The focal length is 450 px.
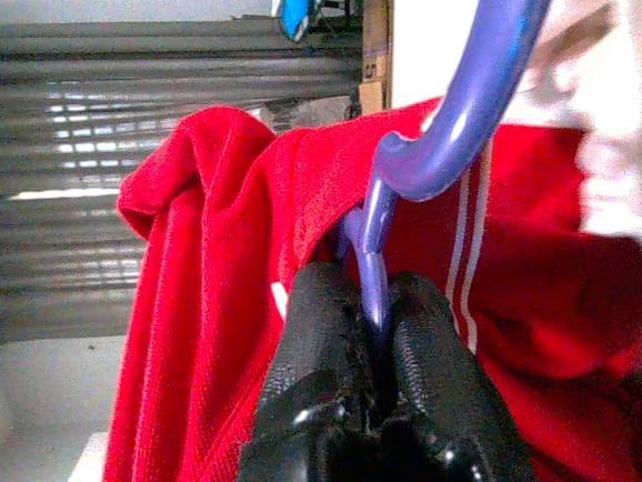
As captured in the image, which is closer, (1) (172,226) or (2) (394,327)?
(2) (394,327)

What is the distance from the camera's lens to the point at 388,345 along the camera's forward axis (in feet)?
0.229

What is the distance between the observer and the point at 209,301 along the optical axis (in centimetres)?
12.2

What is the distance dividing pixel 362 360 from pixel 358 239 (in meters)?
0.025

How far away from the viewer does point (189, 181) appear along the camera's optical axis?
0.177 meters

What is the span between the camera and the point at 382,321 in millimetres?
71

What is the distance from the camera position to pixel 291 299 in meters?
0.079

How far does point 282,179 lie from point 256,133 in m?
0.045

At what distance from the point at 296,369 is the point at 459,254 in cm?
6.5

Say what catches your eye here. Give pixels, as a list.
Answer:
- purple hanger [447, 128]

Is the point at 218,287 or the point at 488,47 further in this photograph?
the point at 218,287

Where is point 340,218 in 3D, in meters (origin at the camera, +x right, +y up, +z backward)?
(0.004, 0.005, -0.093)

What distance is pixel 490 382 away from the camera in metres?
0.063

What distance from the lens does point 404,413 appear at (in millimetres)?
58

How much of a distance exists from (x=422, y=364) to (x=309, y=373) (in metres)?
0.016

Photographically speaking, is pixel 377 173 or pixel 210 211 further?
pixel 210 211

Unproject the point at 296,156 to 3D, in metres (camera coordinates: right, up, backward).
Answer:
(-0.007, 0.025, -0.130)

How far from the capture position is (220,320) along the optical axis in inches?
4.60
